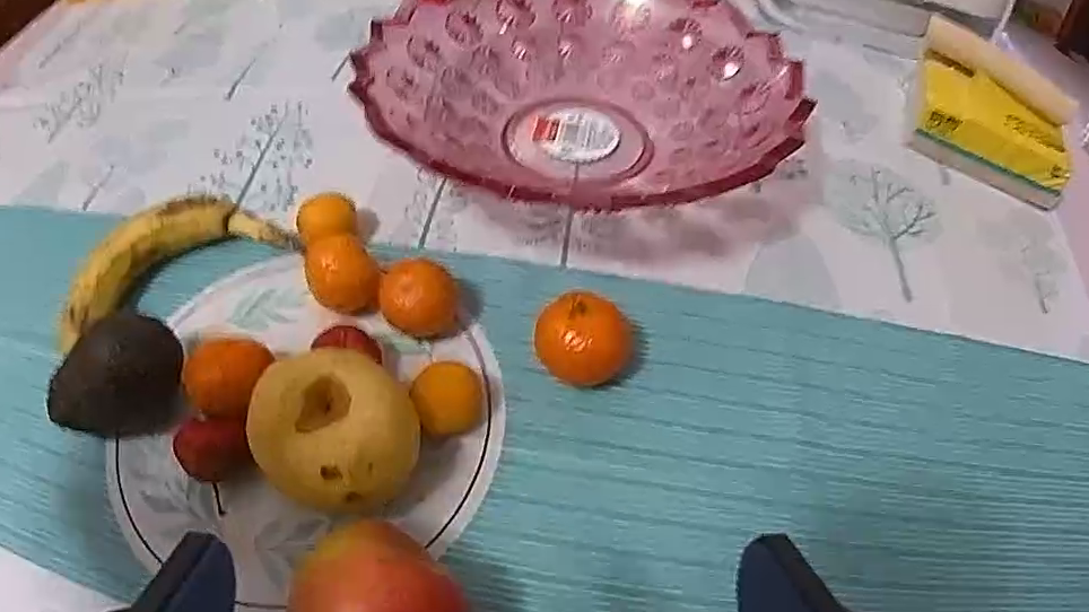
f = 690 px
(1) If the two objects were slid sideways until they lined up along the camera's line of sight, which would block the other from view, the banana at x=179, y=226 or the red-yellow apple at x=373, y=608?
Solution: The red-yellow apple.
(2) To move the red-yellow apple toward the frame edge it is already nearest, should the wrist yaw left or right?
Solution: Right.
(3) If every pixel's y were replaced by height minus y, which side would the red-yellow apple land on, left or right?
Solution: Left.
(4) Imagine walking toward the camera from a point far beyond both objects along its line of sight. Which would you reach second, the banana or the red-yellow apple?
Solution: The red-yellow apple.
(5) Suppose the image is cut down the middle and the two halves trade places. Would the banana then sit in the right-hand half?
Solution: Yes.
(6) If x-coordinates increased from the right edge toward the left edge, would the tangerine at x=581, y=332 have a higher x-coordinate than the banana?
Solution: No.
